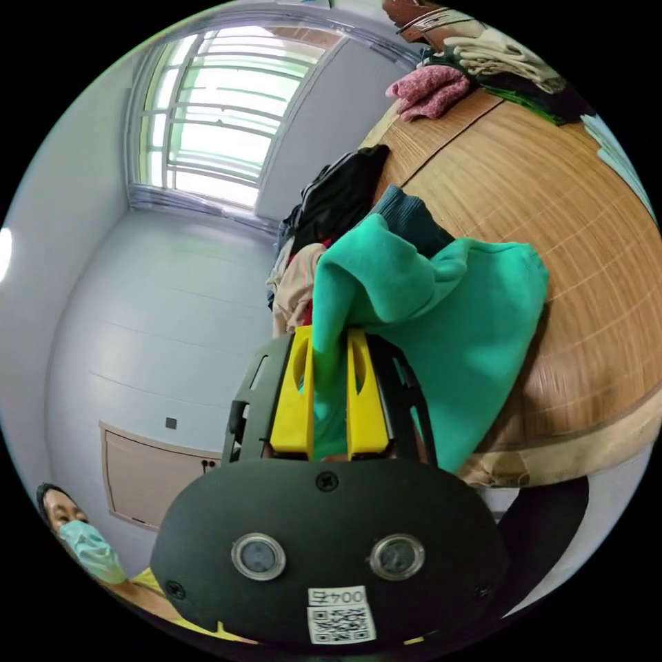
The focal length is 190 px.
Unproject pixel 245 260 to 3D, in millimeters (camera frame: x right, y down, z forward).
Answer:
(-1285, -1092, 2573)

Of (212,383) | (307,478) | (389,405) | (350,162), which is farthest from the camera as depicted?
(212,383)

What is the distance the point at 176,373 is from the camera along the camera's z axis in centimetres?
166.9

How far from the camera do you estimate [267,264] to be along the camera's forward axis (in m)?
2.733

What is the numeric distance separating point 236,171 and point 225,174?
6.79 inches

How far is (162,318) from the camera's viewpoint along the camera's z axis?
174.7 cm

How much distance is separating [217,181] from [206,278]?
1528mm

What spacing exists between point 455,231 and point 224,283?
103.99 inches

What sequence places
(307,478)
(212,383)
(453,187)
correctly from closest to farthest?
(307,478) < (453,187) < (212,383)

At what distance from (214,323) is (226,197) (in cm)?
205.7

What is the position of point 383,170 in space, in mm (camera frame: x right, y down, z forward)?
(245, -779, 702)

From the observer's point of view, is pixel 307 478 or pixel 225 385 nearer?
pixel 307 478

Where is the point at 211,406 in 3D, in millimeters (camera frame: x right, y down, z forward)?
(-1309, 790, 1752)

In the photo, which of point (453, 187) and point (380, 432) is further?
point (453, 187)

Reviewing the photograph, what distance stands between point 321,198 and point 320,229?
0.176m

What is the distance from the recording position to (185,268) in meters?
2.072

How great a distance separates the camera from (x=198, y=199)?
207.9 centimetres

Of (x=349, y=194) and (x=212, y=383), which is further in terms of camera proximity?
(x=212, y=383)

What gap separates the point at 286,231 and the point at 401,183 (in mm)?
613

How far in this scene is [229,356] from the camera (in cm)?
204.1

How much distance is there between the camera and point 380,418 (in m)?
0.067

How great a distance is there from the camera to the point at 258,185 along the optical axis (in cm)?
204.8

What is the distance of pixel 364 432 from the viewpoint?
0.208 feet
